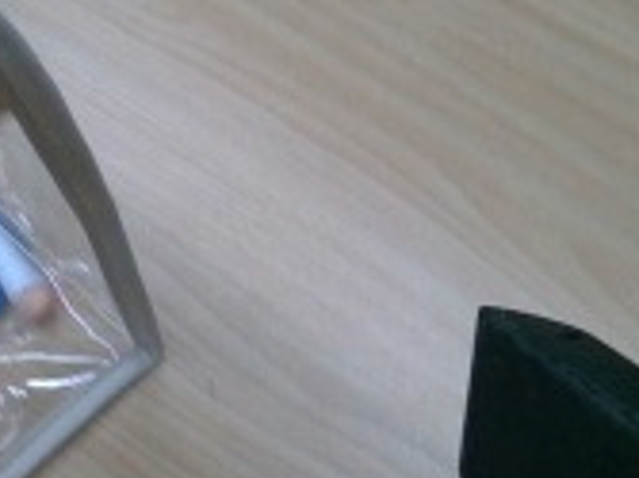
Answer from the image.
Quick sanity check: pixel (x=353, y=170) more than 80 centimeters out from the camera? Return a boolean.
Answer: false
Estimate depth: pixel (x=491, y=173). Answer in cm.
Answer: Roughly 36.5 centimeters.
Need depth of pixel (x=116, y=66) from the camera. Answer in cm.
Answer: I'd say 36.1 centimeters.
